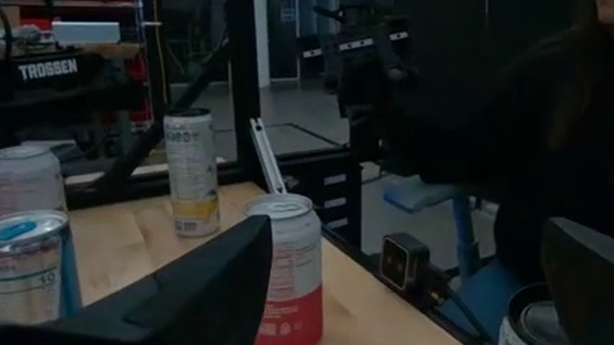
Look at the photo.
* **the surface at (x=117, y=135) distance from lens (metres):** 3.55
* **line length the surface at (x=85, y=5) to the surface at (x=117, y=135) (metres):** 1.18
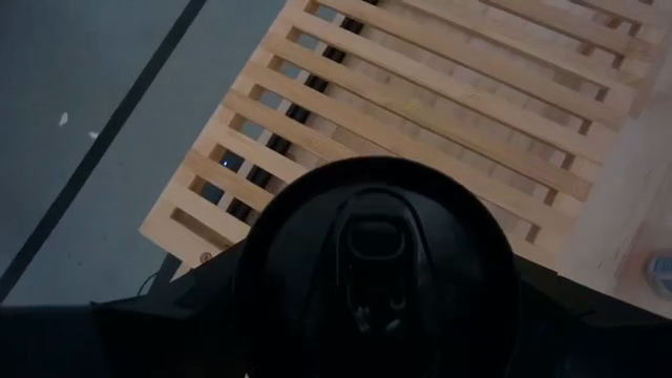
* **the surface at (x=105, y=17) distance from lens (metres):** 1.50
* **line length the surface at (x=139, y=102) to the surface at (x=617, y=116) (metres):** 1.58
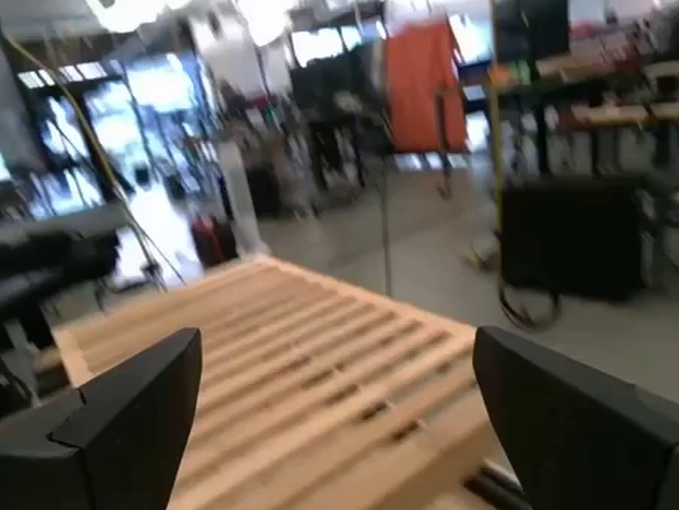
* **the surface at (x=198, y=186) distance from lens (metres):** 4.93
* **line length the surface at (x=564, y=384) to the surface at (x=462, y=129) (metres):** 4.97
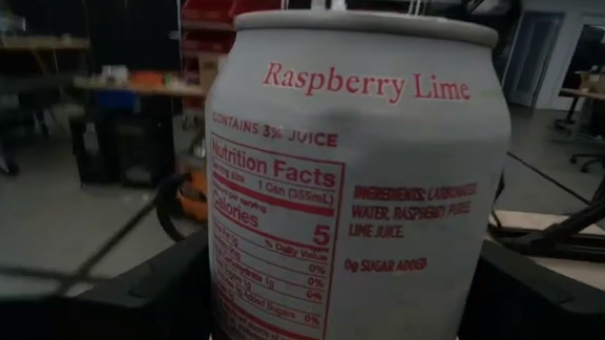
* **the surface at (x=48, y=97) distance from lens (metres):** 3.15
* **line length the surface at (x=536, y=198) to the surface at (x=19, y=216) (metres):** 3.79
